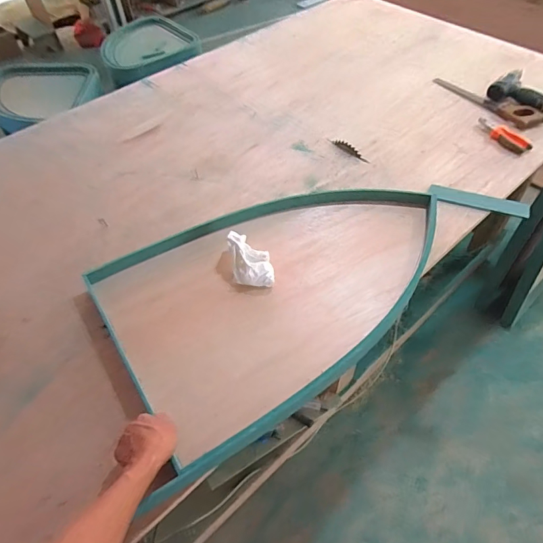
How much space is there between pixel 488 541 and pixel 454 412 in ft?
1.357

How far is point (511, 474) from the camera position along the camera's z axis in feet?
4.293

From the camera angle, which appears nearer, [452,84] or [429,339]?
[452,84]

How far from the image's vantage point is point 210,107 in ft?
4.382

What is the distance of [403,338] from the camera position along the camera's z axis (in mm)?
1479

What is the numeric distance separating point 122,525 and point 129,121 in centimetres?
112.8

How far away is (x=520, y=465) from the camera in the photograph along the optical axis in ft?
4.329

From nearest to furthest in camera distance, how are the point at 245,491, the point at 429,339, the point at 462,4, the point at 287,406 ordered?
the point at 287,406 → the point at 245,491 → the point at 429,339 → the point at 462,4

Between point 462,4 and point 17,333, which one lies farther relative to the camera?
point 462,4

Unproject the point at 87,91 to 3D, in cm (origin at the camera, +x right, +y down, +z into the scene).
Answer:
(-92.3, -89.7, 214.3)

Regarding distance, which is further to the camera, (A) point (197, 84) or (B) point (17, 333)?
(A) point (197, 84)

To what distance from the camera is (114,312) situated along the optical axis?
815mm

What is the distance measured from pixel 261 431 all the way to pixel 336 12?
167.7 centimetres

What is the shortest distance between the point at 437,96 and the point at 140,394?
1.306 metres

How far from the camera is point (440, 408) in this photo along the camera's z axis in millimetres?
1451

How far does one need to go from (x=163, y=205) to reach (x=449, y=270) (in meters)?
1.273

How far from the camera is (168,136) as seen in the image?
1244mm

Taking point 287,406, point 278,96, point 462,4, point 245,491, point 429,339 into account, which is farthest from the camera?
point 462,4

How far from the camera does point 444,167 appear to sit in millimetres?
1124

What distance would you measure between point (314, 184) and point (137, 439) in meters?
0.766

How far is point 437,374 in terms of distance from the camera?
152.6cm

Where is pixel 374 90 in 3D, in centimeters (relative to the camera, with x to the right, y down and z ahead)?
(35.5, -61.1, 141.0)

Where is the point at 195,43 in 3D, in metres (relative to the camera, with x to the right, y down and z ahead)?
(-0.436, -1.307, 2.457)
